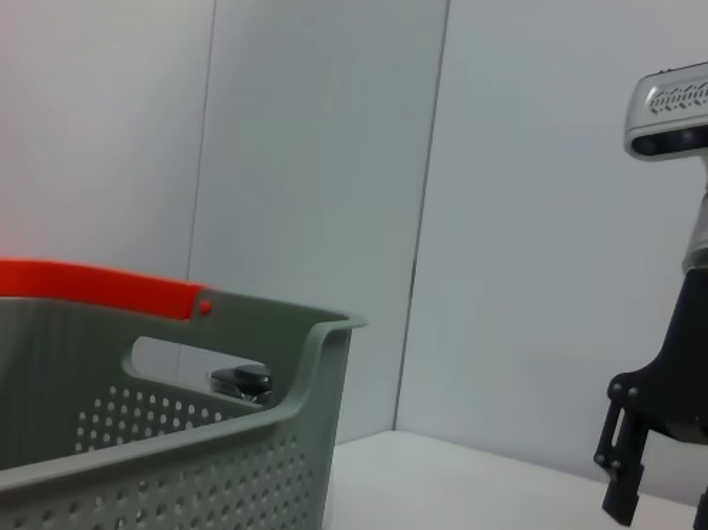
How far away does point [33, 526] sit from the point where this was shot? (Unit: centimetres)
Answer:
25.8cm
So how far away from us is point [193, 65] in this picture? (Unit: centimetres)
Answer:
66.8cm
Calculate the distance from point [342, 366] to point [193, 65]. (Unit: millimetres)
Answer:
342mm
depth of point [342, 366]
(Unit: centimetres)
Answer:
42.0cm
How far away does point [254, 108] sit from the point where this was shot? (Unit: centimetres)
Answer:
73.6cm
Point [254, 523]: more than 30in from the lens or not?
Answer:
no
